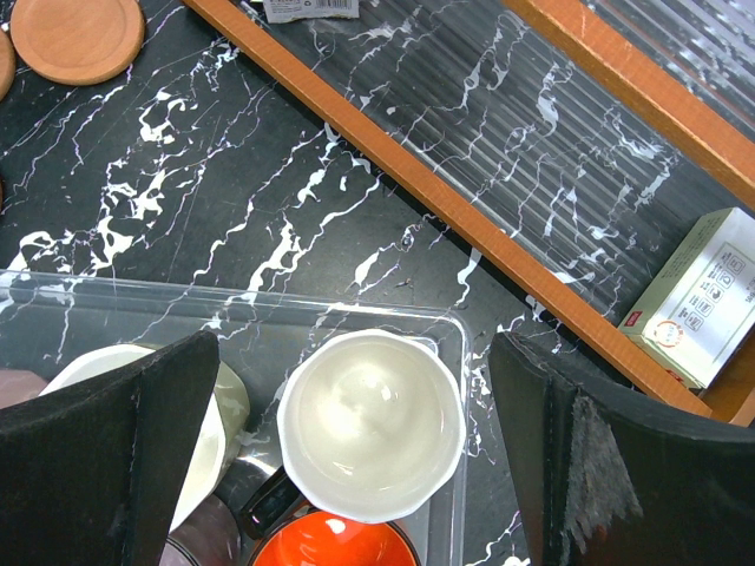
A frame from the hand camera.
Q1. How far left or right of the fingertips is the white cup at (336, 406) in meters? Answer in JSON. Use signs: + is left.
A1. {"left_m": 0.012}

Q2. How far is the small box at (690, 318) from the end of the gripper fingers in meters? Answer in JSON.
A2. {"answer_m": 0.257}

